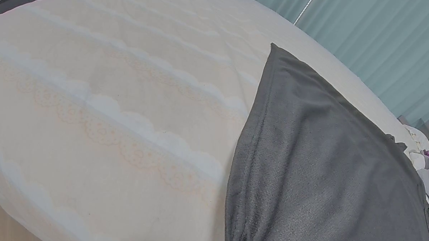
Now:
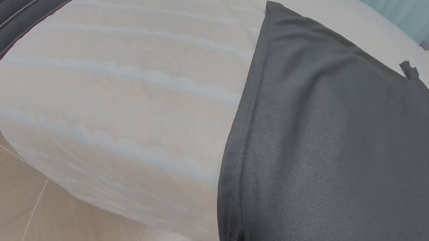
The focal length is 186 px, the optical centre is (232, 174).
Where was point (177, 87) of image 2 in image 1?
[125, 126]
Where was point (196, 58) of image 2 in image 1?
[165, 92]
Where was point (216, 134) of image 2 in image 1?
[161, 211]
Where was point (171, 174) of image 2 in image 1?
out of view
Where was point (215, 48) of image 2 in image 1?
[194, 86]
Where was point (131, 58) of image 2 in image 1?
[86, 72]
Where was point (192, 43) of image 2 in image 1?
[168, 72]
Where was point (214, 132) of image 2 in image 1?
[159, 207]
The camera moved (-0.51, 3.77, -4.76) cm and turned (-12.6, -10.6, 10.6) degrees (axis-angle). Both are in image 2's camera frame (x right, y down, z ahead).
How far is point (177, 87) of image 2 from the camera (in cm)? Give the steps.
Same point in image 1: (125, 126)
Lens distortion: too large to triangulate
Estimated depth ≈ 16.3 cm
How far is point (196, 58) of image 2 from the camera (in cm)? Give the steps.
Same point in image 1: (165, 92)
Lens distortion: too large to triangulate
Estimated depth ≈ 18.1 cm
